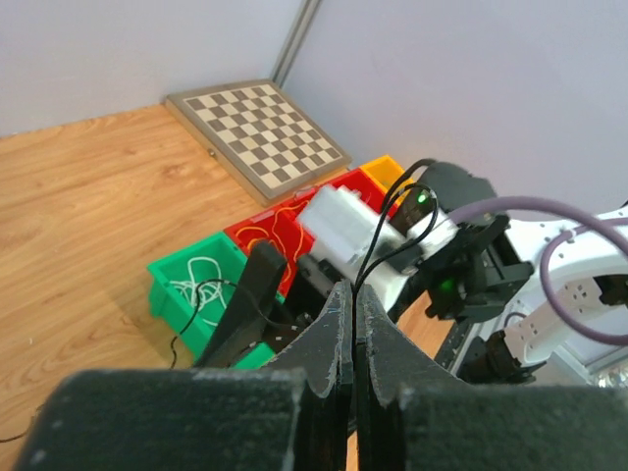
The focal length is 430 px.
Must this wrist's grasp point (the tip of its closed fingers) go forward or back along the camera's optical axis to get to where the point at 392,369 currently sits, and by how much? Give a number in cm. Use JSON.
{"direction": "back", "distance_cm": 7.4}

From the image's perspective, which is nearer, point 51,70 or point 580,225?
point 580,225

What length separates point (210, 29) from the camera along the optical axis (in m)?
0.797

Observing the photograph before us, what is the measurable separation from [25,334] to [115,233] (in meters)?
0.177

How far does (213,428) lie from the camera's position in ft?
0.106

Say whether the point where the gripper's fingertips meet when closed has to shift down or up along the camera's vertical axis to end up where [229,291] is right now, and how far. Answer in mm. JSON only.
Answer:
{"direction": "down", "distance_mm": 64}

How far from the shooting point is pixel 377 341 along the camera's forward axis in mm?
89

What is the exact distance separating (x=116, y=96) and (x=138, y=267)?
324mm

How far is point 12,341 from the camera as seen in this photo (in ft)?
1.636

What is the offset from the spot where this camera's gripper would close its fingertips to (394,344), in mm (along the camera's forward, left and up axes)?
(-60, -3, -4)

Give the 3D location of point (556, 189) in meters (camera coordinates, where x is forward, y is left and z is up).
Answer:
(0.811, -0.492, 0.093)

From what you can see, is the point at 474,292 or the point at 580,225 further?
the point at 580,225

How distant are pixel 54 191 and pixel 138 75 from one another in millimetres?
252

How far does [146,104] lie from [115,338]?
18.34 inches

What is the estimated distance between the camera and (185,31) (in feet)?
2.495

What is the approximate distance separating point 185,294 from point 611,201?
30.67 inches

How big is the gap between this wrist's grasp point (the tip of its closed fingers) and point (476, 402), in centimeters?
11.7

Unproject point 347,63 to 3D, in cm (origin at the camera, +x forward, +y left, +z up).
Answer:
(96.0, -7.9, 39.0)

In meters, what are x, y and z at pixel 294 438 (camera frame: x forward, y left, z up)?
(0.032, 0.001, -0.015)

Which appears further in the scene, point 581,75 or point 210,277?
point 581,75

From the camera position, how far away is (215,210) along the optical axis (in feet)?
2.427

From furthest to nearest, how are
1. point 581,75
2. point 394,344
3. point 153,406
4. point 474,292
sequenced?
point 581,75 → point 474,292 → point 394,344 → point 153,406

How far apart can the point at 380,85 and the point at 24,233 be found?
2.335ft

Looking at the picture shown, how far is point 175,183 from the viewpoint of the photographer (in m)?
0.740

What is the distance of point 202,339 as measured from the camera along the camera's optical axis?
521 mm

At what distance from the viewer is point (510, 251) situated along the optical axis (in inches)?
13.70

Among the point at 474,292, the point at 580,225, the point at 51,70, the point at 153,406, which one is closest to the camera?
the point at 153,406
